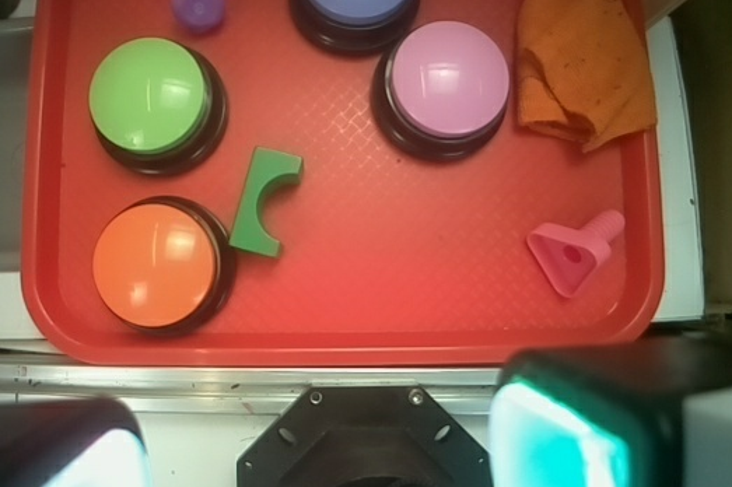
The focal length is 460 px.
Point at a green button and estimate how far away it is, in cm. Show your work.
Position in the image: (149, 104)
Endpoints: (90, 95), (207, 95)
Apparent span = 207 − 90 = 117 px
Real span ≈ 6.8 cm
Distance = focal length × real span ÷ apparent span = 460 × 6.8 ÷ 117 = 26.7 cm
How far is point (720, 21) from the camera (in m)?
0.281
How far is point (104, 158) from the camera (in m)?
0.290
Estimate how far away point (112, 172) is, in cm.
28.9
